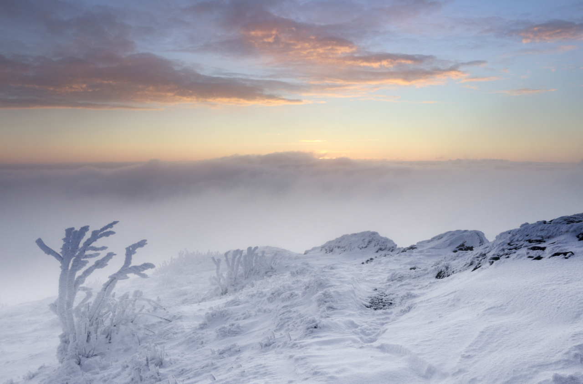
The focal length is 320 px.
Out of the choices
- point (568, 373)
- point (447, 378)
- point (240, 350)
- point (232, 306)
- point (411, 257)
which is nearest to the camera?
point (568, 373)

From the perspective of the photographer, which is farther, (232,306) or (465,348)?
(232,306)

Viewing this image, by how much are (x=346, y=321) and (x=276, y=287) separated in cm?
264

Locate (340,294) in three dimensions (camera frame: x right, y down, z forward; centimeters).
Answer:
(89, 187, 594)

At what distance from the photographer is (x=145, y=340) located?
5.72 meters

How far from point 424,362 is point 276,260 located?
955cm

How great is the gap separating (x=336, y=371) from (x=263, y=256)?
9.19 m

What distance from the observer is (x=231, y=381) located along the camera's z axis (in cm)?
351

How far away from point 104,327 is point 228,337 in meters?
2.42

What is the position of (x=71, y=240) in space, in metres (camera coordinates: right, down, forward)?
(-3.79, 0.84, 5.59)

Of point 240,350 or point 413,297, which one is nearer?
point 240,350

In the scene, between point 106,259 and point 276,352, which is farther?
point 106,259

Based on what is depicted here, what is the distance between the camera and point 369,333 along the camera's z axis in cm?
452

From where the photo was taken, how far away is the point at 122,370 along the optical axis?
184 inches

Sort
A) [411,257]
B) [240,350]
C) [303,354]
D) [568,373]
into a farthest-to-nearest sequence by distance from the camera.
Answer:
1. [411,257]
2. [240,350]
3. [303,354]
4. [568,373]

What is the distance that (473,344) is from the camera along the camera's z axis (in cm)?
322

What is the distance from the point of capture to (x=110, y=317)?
608 centimetres

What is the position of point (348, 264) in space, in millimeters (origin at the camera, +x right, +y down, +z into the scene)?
(1931, 2462, 10938)

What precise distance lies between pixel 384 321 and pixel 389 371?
1.88 metres

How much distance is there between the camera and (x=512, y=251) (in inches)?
217

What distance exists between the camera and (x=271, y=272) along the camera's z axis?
11242 mm

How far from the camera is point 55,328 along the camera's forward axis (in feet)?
25.4

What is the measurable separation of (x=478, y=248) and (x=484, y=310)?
3.37 m
